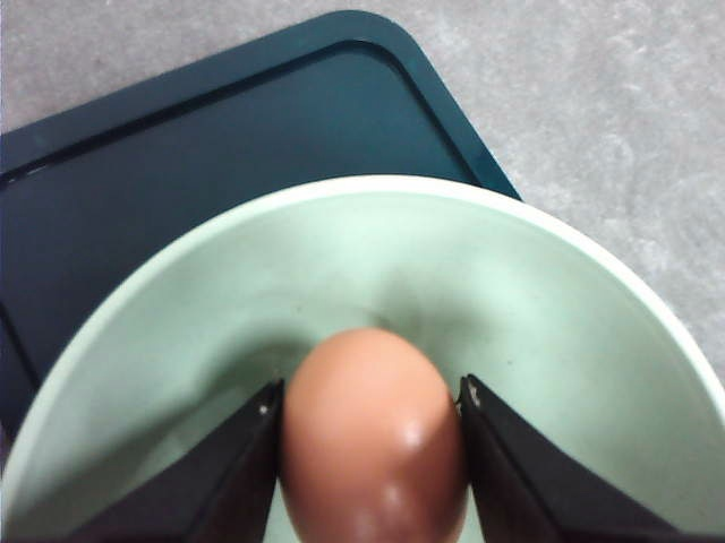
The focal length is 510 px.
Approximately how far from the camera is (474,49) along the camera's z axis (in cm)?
20.1

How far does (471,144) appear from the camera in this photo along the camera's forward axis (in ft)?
0.590

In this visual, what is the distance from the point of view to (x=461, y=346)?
14.1 centimetres

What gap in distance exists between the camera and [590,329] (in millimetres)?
120

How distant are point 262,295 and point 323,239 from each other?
20 mm

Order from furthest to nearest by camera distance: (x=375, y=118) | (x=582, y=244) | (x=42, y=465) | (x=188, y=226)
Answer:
(x=375, y=118)
(x=188, y=226)
(x=582, y=244)
(x=42, y=465)

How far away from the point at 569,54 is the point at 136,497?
211 mm

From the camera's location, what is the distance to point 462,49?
0.656 feet

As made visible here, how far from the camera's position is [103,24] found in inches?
7.01

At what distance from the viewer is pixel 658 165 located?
0.200 meters

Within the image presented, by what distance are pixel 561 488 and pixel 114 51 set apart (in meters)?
0.186

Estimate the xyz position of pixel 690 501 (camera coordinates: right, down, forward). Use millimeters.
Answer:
(66, 49, 109)

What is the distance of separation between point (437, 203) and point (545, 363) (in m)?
0.052

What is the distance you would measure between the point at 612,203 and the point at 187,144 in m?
0.151

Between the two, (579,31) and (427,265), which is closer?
(427,265)

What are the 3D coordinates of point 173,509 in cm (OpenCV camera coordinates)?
(-2.9, 3.4, 7.4)

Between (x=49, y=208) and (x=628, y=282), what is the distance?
15.8 cm

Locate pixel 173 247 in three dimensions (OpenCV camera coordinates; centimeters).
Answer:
(-3.9, -0.4, 9.9)

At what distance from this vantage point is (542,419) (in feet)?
0.443

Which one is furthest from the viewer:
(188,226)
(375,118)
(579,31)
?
(579,31)

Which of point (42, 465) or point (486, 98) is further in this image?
point (486, 98)

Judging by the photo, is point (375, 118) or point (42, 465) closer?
point (42, 465)

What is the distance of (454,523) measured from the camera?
0.334 feet
